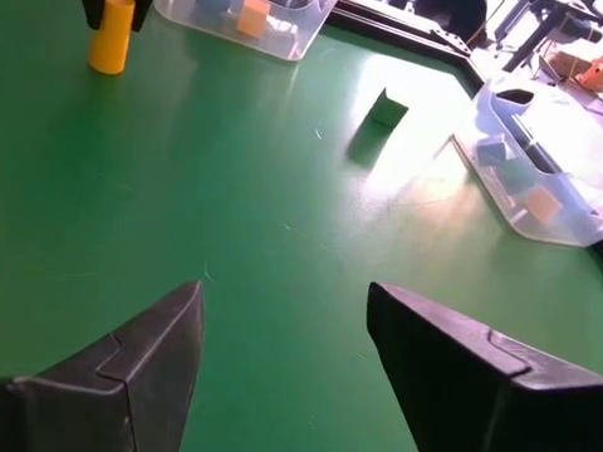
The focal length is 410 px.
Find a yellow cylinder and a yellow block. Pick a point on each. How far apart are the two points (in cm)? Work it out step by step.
Yellow cylinder: pixel (111, 39), depth ≈ 33.4 cm
Yellow block: pixel (248, 23), depth ≈ 46.0 cm
Offset in the image plane ≈ 13.3 cm
Depth offset = 46.0 - 33.4 = 12.6 cm
Distance = sqrt(offset in the image plane^2 + depth offset^2) = sqrt(13.3^2 + 12.6^2) = 18.3 cm
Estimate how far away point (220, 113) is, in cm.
38.3
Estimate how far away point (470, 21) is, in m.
2.74
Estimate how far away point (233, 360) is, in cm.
23.6
